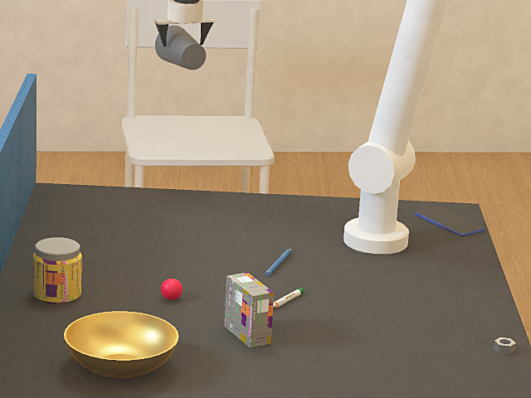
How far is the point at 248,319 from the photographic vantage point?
2.80 metres

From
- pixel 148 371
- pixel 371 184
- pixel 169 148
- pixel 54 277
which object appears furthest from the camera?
pixel 169 148

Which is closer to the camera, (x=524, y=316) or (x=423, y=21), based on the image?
(x=423, y=21)

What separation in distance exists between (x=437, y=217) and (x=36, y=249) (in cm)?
93.4

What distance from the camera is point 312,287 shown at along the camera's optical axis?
3074 millimetres

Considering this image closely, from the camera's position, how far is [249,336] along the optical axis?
110.53 inches

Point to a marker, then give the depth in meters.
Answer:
(288, 298), 2.998 meters

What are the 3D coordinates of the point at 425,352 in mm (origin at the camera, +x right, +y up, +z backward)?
(279, -269, -2830)

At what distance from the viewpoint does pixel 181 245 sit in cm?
323.9

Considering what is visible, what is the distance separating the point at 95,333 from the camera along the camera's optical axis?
2.77 metres

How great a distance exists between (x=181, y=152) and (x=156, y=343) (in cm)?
215.9

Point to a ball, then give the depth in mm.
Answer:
[171, 288], 2962 mm

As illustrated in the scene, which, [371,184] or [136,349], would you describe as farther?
[371,184]

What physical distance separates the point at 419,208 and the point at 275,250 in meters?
0.42

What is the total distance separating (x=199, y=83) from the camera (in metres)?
6.23

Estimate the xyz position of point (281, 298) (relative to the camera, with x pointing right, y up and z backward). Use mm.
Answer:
(30, -183, -2994)

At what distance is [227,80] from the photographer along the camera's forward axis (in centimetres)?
624.0

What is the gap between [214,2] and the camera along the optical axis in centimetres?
508.8

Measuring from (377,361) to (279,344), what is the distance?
176mm
